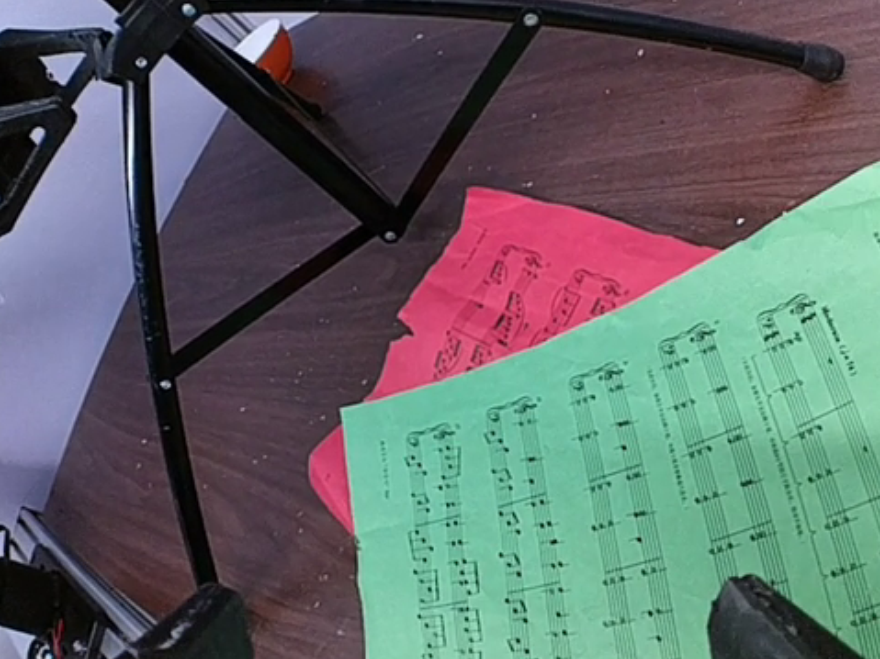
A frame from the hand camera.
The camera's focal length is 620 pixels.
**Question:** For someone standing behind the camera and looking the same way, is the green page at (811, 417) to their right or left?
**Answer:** right

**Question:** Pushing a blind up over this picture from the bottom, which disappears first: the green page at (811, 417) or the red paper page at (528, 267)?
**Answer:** the green page

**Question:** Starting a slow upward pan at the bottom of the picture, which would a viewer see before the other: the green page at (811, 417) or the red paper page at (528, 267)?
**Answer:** the green page

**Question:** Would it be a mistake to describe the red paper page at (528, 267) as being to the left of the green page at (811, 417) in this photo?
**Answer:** no

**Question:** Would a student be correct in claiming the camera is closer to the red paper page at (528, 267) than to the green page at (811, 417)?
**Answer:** no

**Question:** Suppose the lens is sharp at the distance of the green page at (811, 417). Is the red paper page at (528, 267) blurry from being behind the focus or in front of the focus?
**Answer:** behind the focus

